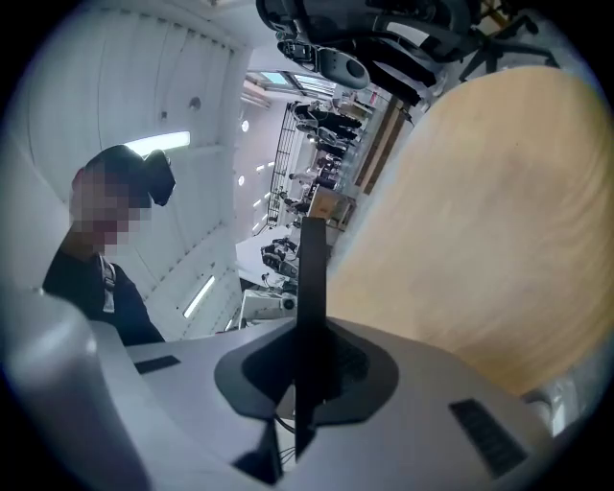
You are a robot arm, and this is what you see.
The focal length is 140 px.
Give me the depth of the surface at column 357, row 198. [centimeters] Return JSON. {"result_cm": 231.5}
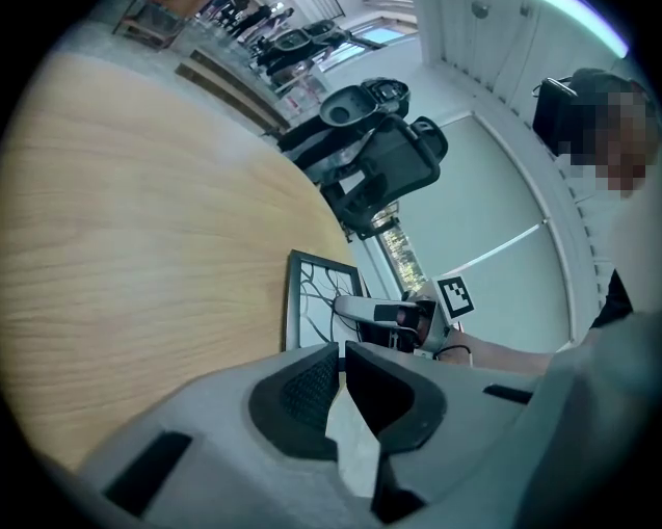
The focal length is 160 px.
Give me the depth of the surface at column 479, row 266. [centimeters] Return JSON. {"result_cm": 130.2}
